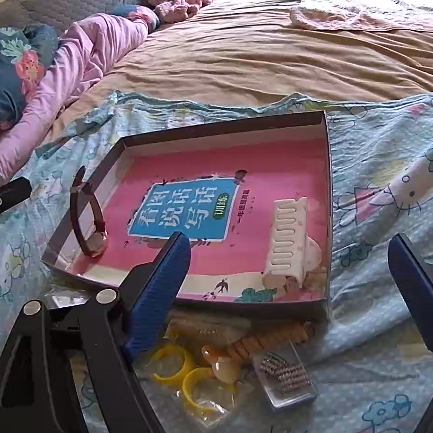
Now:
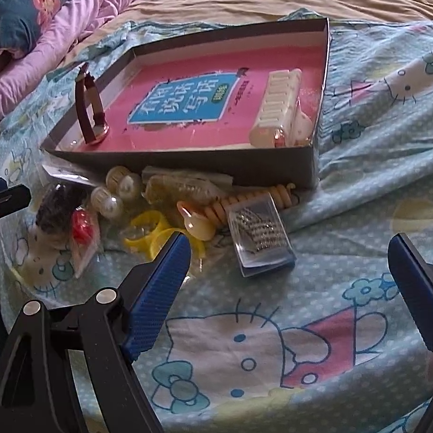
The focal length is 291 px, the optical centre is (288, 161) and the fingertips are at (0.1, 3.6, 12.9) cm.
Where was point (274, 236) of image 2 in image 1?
[298, 380]
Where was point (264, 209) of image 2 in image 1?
[285, 352]
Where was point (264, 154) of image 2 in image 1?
[280, 305]
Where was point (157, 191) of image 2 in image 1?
[177, 334]
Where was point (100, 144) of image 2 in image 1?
[101, 257]
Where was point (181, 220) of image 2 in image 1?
[207, 363]
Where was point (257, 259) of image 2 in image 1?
[285, 398]
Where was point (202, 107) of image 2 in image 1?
[204, 223]
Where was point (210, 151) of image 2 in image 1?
[228, 302]
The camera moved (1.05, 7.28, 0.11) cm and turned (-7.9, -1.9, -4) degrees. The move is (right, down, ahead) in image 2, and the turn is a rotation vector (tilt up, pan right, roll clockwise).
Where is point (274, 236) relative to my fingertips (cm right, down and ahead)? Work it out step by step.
Match in image 1: (298, 380)
Lens distortion: too large to triangulate
Depth ~ 15.9 cm
Right of the camera = (x - centre x) * depth / focal length = (274 - 288) * 15.9 / 291 = -0.8 cm
Down from the camera = (y - centre y) * depth / focal length = (236 - 161) * 15.9 / 291 = 4.1 cm
Offset = (right, down, depth) - fingertips = (-0.8, 4.1, 15.9) - (0.1, 3.6, 12.9) = (-0.9, 0.5, 3.0) cm
Between the fingers? no
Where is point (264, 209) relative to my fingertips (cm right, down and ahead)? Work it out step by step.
Match in image 1: (285, 352)
Lens distortion: too large to triangulate
Depth ~ 16.9 cm
Right of the camera = (x - centre x) * depth / focal length = (264 - 288) * 16.9 / 291 = -1.4 cm
Down from the camera = (y - centre y) * depth / focal length = (209 - 161) * 16.9 / 291 = 2.8 cm
Offset = (right, down, depth) - fingertips = (-1.4, 2.8, 16.9) - (0.1, 3.6, 12.9) = (-1.5, -0.8, 4.0) cm
Between the fingers? no
